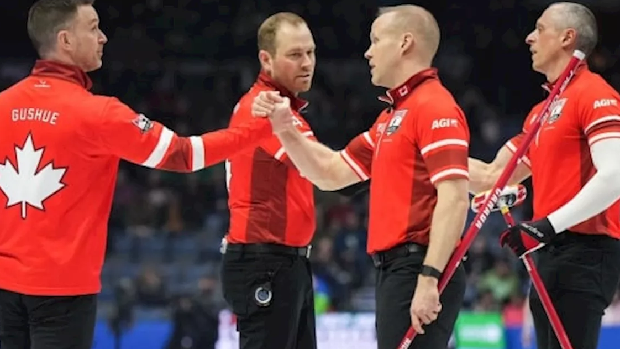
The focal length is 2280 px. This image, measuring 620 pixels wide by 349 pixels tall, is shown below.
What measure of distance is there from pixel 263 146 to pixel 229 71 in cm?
2438

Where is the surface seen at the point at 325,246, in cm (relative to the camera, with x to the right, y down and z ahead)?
(17, 81, 2578)

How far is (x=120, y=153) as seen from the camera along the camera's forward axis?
30.5 feet

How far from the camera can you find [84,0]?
988 centimetres

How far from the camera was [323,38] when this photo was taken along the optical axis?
35.2 m

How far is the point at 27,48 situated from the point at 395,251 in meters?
24.1

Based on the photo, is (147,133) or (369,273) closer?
(147,133)

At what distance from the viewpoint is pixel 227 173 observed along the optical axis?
11.0 meters

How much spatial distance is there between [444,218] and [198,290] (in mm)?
15299

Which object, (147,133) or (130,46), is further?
(130,46)

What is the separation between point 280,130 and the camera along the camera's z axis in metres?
9.87

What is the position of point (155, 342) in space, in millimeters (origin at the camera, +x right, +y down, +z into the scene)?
(-1457, 1580, 21490)

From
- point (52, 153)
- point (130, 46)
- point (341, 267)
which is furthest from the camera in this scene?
point (130, 46)

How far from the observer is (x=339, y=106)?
1344 inches

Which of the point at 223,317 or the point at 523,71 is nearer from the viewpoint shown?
the point at 223,317

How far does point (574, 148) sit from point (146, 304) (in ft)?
48.9

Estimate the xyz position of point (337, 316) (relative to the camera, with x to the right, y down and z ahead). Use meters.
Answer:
(0.25, 1.29, 20.73)

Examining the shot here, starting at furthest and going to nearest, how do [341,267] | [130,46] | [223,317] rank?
[130,46]
[341,267]
[223,317]

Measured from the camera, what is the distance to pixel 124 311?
22.1 metres

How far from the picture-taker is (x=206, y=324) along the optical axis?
21.1 meters

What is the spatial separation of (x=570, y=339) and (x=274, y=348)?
4.37 ft

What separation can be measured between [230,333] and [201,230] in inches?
353

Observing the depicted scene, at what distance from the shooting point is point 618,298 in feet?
77.4
